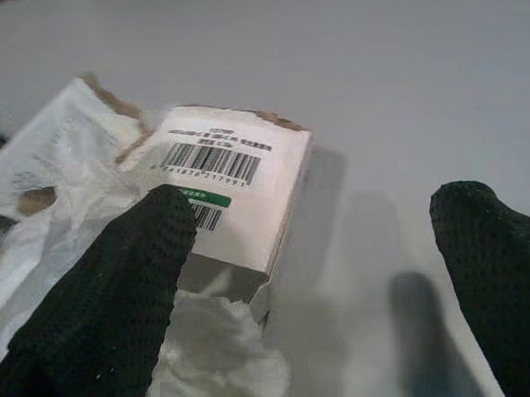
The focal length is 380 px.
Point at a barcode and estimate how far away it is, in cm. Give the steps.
Location: (205, 158)
Edge pixels: (167, 152), (255, 170)
Apparent size = sqrt((255 - 167)^2 + (170 - 152)^2) = 90 px
Real size: about 3.4 cm
Depth = focal length * real size / apparent size = 380 * 3.4 / 90 = 14.4 cm
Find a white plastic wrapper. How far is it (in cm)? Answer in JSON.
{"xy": [214, 354], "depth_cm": 9.5}
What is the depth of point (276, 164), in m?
0.136
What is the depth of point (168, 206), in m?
0.086
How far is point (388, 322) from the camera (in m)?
0.108
